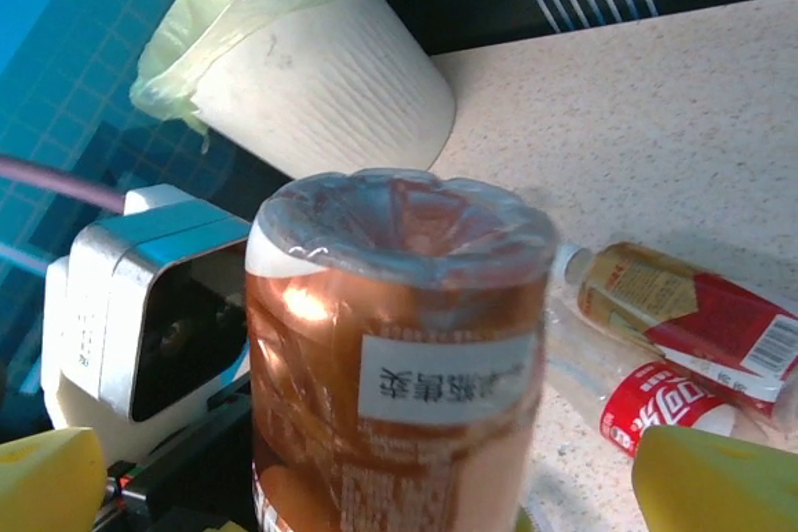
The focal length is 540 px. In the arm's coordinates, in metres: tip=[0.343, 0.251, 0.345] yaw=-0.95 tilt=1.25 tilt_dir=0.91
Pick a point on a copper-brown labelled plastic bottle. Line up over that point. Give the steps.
Copper-brown labelled plastic bottle: pixel (399, 372)
Going straight down, the gripper lands at: (366, 453)
Gap right in the image ≈ 0.016 m
Gap up in the image ≈ 0.006 m
Image right, in the arm's axes = (cos(yaw), sin(yaw)) = (cos(-0.95), sin(-0.95)) = (0.582, -0.813)
Image up, in the arm's axes = (-sin(yaw), cos(yaw)) = (0.813, 0.582)
Move = gap right * image right + gap up * image up = 0.016 * (0.582, -0.813) + 0.006 * (0.813, 0.582) = (0.014, -0.010) m
Goal = tip + move = (0.343, 0.251) + (0.014, -0.010) = (0.357, 0.241) m
Distance to move = sqrt(0.014^2 + (-0.010)^2) = 0.017 m
Already lined up (within 0.02 m)? 0.017 < 0.02, so yes
